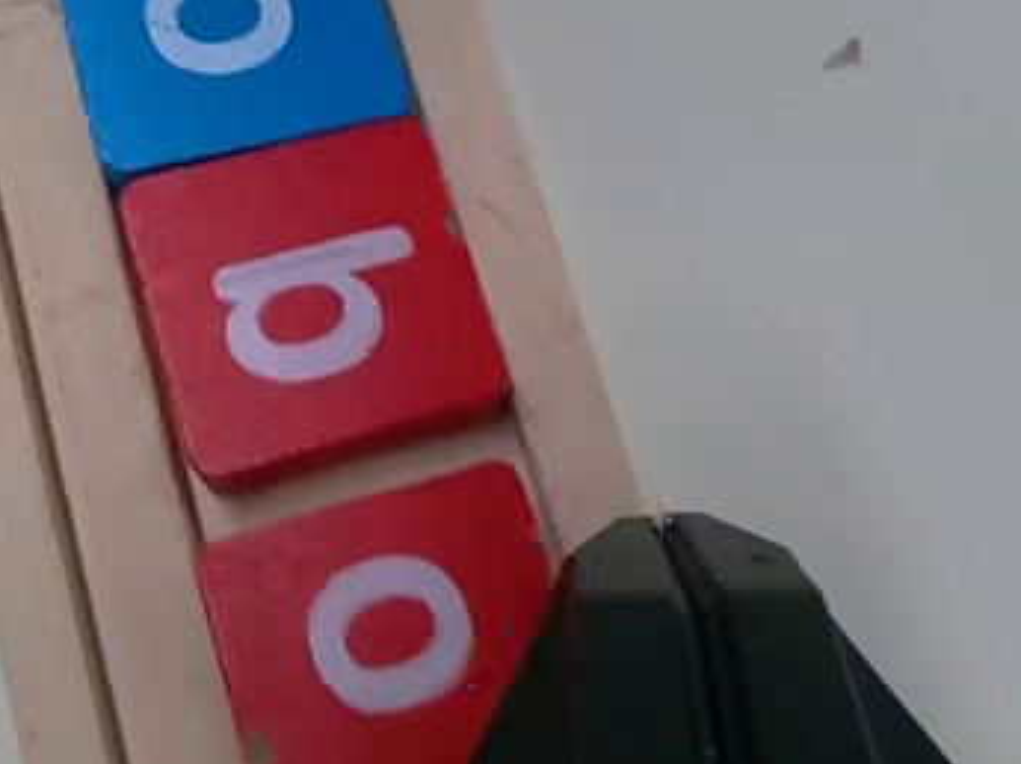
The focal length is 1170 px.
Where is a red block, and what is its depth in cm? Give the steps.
Location: (309, 282)
Endpoints: (155, 343), (465, 255)
Apparent size = √((465 - 155)² + (343 - 255)²) = 322 px
Actual size ≈ 3.0 cm
Depth = focal length · actual size / apparent size = 1170 · 3.0 / 322 = 10.9 cm
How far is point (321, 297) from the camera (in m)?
0.109
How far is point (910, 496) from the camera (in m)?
0.128
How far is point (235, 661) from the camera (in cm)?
9.6
